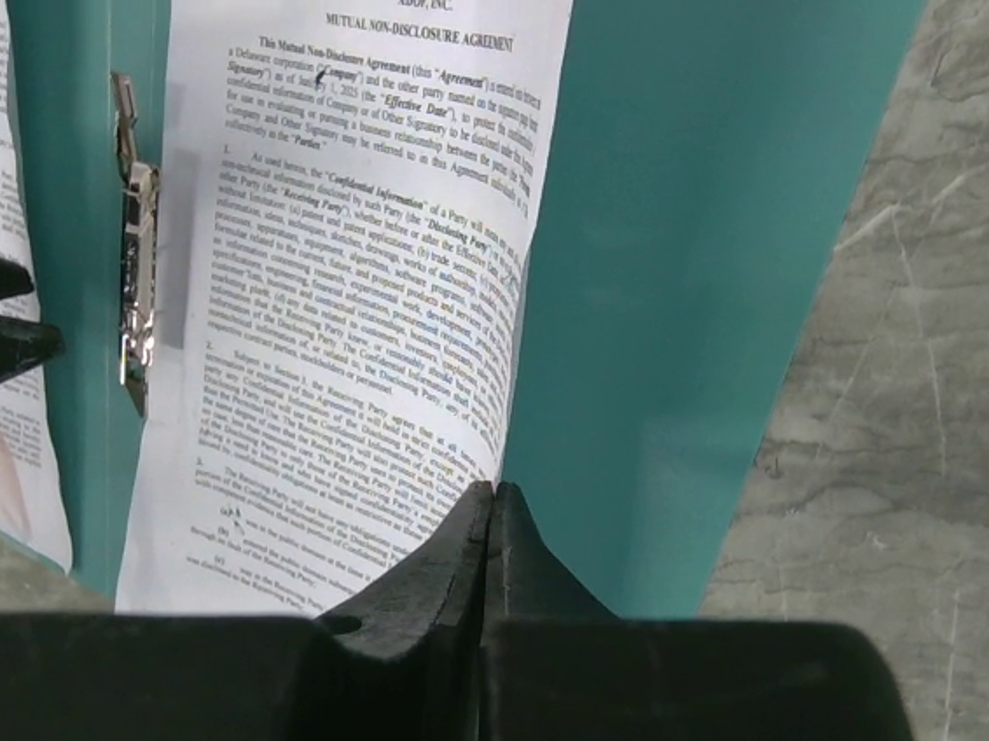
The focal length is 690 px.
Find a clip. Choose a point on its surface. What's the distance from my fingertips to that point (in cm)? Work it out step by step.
Where the fingertips would meet: pixel (494, 501), depth ≈ 14.9 cm
Clip: pixel (142, 175), depth ≈ 22.5 cm
Ahead = object depth - fingertip depth = 22.5 - 14.9 = 7.6 cm
Right of the fingertips ≈ -11.9 cm
Down from the fingertips ≈ -9.8 cm
Total distance = √(ahead² + right² + down²) = √(7.6² + (-11.9)² + (-9.8)²) = 17.2 cm
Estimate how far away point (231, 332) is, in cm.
24.9
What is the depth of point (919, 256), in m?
0.164
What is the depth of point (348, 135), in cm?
21.3
